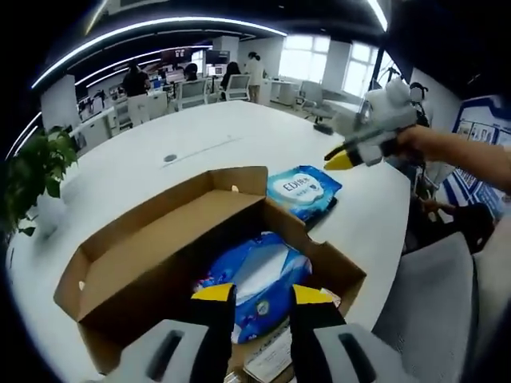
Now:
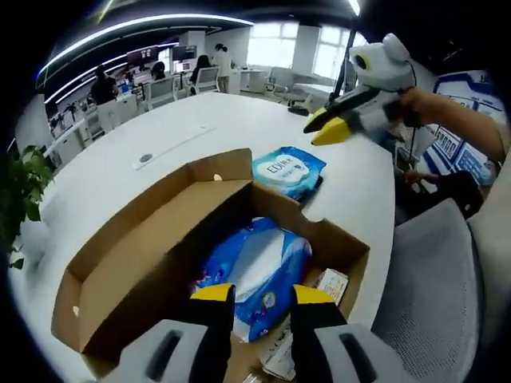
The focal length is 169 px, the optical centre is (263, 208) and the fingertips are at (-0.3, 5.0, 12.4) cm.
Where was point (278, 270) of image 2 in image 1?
[276, 282]
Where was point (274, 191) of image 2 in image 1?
[284, 209]
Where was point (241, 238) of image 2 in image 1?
[246, 248]
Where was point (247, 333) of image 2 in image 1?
[237, 335]
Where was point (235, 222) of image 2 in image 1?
[245, 232]
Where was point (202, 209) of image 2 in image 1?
[216, 217]
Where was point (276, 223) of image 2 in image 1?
[283, 239]
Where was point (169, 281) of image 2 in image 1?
[173, 277]
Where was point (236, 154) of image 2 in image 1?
[253, 170]
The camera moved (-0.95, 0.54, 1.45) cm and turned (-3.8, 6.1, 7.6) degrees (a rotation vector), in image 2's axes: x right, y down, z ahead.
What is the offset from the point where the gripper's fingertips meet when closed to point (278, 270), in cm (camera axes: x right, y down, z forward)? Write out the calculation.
Match in image 1: (276, 282)
Lens distortion: small
Without the rotation = (276, 282) rotated by (3.8, -6.1, -7.6) degrees = (267, 268)
Parallax in x = 267 - 278 = -11 px
Pixels from centre = 267 - 263 = 4 px
Depth = (focal length * move right - pixels from centre * move ahead) / parallax = (169 * (-0.95) - 4 * 1.45) / (-11) = (-160.55 - 5.8) / (-11) = -166.35 / (-11) = 15.1 cm
Right of the camera: about 1.4 cm
Down from the camera: about 5.9 cm
Offset = (right, down, depth) - fingertips = (1.4, 5.9, 15.1) - (-0.3, 5.0, 12.4) = (1.7, 0.9, 2.7) cm
Is that point where the fingertips would close? no
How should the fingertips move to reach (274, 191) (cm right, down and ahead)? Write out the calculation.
Match in image 1: (284, 209)
Lens distortion: small
Without the rotation = (284, 209) rotated by (3.8, -6.1, -7.6) degrees = (265, 196)
Parallax in x = 265 - 274 = -9 px, too small to triangulate
Estimated depth: about 18.3 cm
Right of the camera = (x - centre x) * depth / focal length = (274 - 263) * 18.3 / 169 = 1.2 cm
Down from the camera = (y - centre y) * depth / focal length = (191 - 208) * 18.3 / 169 = -1.8 cm
Offset = (right, down, depth) - fingertips = (1.2, -1.8, 18.3) - (-0.3, 5.0, 12.4) = (1.5, -6.8, 5.9) cm
Is that point where the fingertips would close? no
